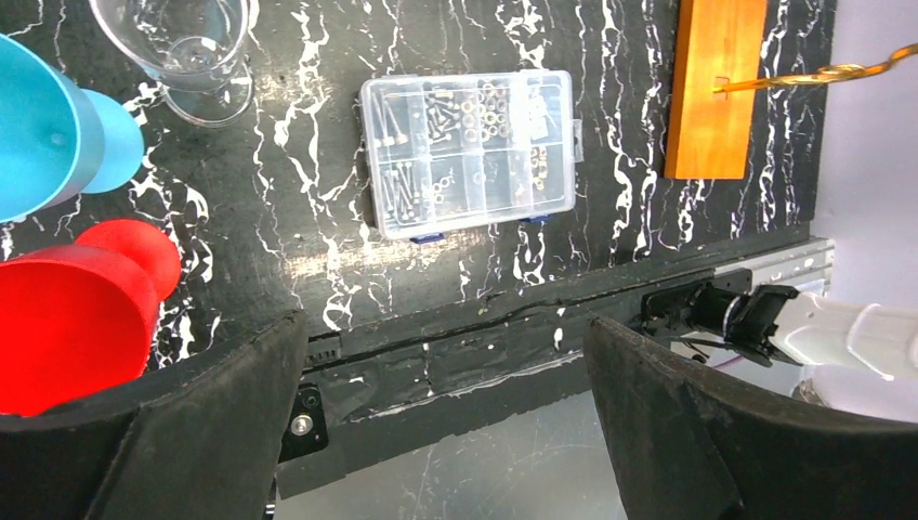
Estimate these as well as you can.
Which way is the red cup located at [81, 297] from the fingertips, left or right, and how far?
Left: 20.1 centimeters
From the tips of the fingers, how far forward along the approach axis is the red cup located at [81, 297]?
6.7 centimeters
